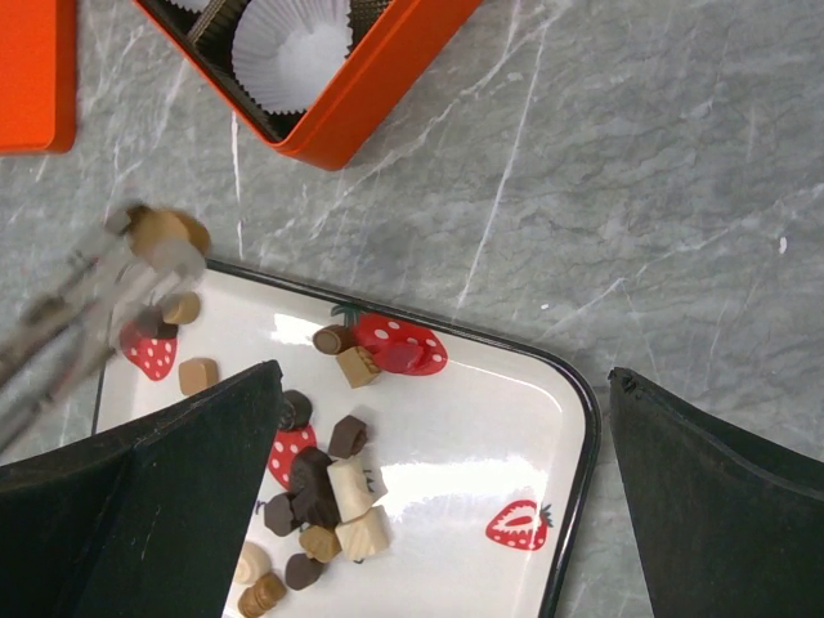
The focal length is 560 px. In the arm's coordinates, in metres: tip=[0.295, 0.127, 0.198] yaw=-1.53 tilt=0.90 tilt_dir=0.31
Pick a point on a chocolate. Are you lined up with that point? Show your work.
Chocolate: at (350, 430)
Spot straight below the gripper: (556, 334)
Gap right in the image ≈ -0.125 m
Gap up in the image ≈ -0.062 m
Image right, in the arm's axes = (cos(yaw), sin(yaw)) = (cos(-1.53), sin(-1.53)) = (0.041, -0.999)
Image up, in the arm's axes = (-sin(yaw), cos(yaw)) = (0.999, 0.041)
Move = gap right × image right + gap up × image up = -0.125 × (0.041, -0.999) + (-0.062) × (0.999, 0.041) = (-0.067, 0.122) m
Goal = tip + move = (0.295, 0.127) + (-0.067, 0.122) = (0.228, 0.249) m
Length of the move = √((-0.067)² + 0.122²) = 0.139 m
Lined up (within 0.02 m)? 0.139 ≥ 0.02, so no
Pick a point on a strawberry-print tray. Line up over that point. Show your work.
Strawberry-print tray: at (477, 456)
Spot straight below the gripper: (556, 334)
Gap right in the image ≈ -0.048 m
Gap up in the image ≈ -0.075 m
Image right, in the arm's axes = (cos(yaw), sin(yaw)) = (cos(-1.53), sin(-1.53)) = (0.041, -0.999)
Image up, in the arm's axes = (-sin(yaw), cos(yaw)) = (0.999, 0.041)
Move = gap right × image right + gap up × image up = -0.048 × (0.041, -0.999) + (-0.075) × (0.999, 0.041) = (-0.077, 0.045) m
Goal = tip + move = (0.295, 0.127) + (-0.077, 0.045) = (0.218, 0.172) m
Length of the move = √((-0.077)² + 0.045²) = 0.089 m
Lined up already (within 0.02 m)? 0.089 ≥ 0.02, so no
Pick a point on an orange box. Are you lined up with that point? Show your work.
Orange box: at (317, 135)
Spot straight below the gripper: (556, 334)
Gap right in the image ≈ -0.128 m
Gap up in the image ≈ 0.113 m
Image right, in the arm's axes = (cos(yaw), sin(yaw)) = (cos(-1.53), sin(-1.53)) = (0.041, -0.999)
Image up, in the arm's axes = (-sin(yaw), cos(yaw)) = (0.999, 0.041)
Move = gap right × image right + gap up × image up = -0.128 × (0.041, -0.999) + 0.113 × (0.999, 0.041) = (0.108, 0.133) m
Goal = tip + move = (0.295, 0.127) + (0.108, 0.133) = (0.403, 0.260) m
Length of the move = √(0.108² + 0.133²) = 0.171 m
Lined up (within 0.02 m)? 0.171 ≥ 0.02, so no
